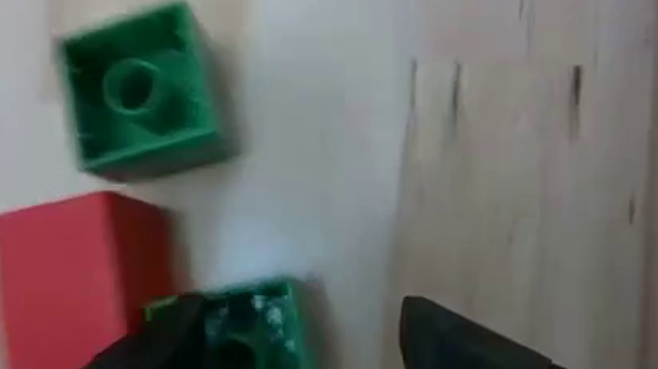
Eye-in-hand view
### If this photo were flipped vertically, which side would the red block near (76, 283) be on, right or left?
left

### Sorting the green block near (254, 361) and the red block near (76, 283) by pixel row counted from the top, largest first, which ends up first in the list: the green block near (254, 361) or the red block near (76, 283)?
the green block

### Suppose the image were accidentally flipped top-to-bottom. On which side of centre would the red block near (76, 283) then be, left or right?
left

